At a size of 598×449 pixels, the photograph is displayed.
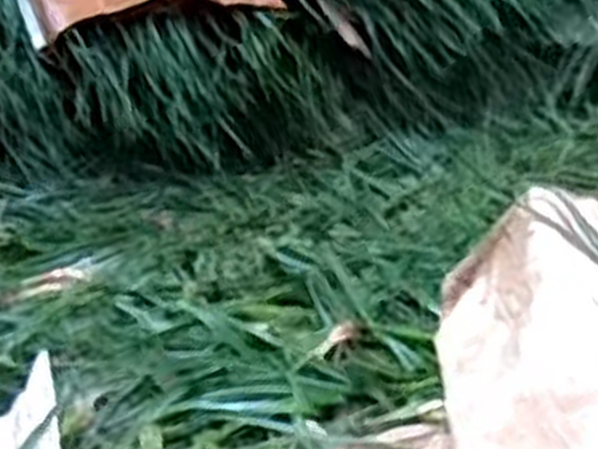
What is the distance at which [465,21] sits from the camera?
1.879 m

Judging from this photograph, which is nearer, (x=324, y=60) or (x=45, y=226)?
(x=45, y=226)

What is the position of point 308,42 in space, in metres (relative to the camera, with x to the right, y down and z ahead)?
(0.016, -0.298, 1.802)

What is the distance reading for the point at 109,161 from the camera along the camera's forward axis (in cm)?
175.1

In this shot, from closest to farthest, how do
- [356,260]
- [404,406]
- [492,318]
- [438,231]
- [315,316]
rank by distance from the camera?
[492,318] < [404,406] < [315,316] < [356,260] < [438,231]

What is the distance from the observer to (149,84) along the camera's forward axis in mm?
1654

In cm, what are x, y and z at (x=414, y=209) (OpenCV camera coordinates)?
(17.4, -2.4, 169.5)

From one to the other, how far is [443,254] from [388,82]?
440 mm

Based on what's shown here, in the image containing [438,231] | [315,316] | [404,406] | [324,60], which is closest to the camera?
[404,406]

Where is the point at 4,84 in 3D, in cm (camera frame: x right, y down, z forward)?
(-45.2, -21.5, 165.5)

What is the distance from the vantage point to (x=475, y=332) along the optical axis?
0.939 m

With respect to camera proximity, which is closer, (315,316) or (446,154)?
(315,316)

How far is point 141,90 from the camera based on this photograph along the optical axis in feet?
5.414

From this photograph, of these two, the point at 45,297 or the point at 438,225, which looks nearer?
the point at 45,297

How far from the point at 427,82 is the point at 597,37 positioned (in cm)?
38.0

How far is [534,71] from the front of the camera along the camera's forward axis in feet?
6.428

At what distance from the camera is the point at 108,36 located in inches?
63.51

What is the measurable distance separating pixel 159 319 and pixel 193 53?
0.612 metres

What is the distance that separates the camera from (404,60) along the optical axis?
184.0 cm

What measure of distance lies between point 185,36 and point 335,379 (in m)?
0.731

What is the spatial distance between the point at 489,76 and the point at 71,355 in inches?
40.65

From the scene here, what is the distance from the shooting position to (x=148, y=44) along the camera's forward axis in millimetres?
1653

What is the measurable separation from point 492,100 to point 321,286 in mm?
783
